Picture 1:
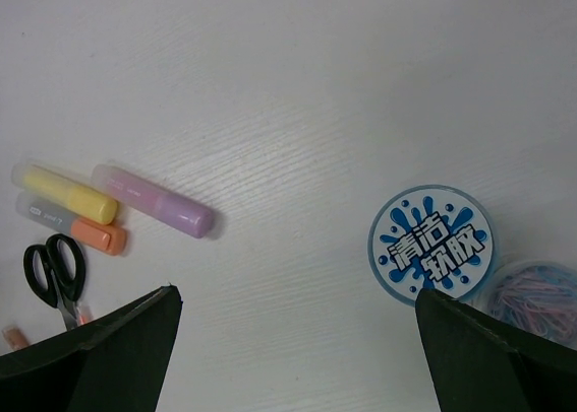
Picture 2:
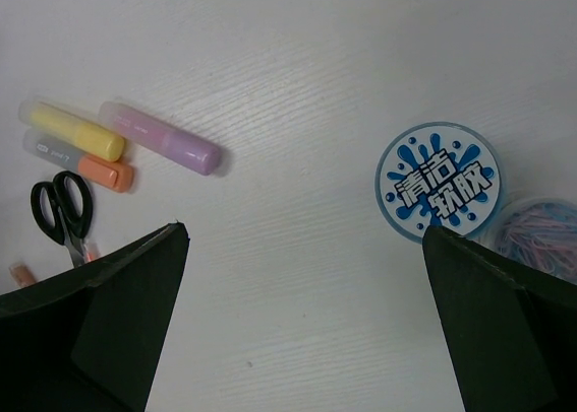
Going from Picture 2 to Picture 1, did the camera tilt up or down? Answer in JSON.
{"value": "up"}

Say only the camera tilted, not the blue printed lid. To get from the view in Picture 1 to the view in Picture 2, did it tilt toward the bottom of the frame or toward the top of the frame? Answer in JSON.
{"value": "toward the bottom of the frame"}

